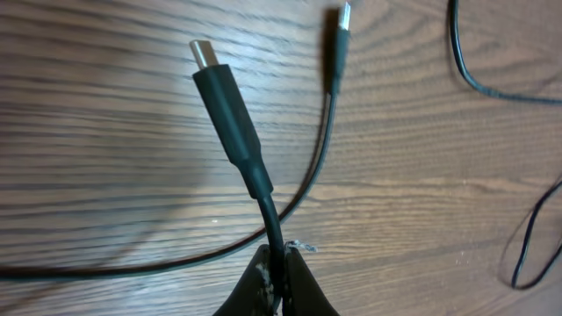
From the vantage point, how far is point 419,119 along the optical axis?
21.9 cm

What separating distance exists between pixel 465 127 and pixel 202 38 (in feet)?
0.738

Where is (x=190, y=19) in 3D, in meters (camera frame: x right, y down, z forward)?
(-0.045, -0.068, 0.139)

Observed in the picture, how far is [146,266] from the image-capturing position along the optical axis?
0.545ft

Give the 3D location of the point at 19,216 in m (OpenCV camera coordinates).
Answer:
(-0.125, 0.027, 0.134)

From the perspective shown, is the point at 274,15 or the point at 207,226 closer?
the point at 274,15

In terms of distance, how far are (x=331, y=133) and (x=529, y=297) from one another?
444 millimetres

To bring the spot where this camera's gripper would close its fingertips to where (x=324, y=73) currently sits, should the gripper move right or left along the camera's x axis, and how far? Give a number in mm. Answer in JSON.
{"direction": "right", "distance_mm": 27}

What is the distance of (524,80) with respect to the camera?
25.8cm

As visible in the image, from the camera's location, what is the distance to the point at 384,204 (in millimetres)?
231

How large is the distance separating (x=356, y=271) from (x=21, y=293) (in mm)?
219

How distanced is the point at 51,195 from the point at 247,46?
123mm

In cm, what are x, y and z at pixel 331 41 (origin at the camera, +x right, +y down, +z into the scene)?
(3.0, -7.1, 17.2)

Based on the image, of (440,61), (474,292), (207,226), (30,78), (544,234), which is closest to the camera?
(30,78)

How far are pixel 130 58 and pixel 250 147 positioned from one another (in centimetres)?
9.5

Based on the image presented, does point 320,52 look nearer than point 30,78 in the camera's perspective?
No

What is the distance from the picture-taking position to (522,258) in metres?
0.326

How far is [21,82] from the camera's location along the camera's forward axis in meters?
0.121

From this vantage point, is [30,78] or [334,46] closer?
[30,78]

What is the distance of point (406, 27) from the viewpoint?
190 mm

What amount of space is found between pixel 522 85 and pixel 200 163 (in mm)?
293

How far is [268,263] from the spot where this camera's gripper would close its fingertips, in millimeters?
17

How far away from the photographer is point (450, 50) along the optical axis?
212 millimetres

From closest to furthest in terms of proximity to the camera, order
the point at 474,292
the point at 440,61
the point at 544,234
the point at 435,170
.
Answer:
the point at 440,61 < the point at 435,170 < the point at 474,292 < the point at 544,234

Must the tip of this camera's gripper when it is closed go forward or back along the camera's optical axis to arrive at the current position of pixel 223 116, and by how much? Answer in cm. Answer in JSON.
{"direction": "back", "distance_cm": 2.1}

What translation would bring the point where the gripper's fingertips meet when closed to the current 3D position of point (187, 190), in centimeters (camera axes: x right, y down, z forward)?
(-5.3, -1.5, 6.8)

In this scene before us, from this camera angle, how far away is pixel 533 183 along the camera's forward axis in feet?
1.042
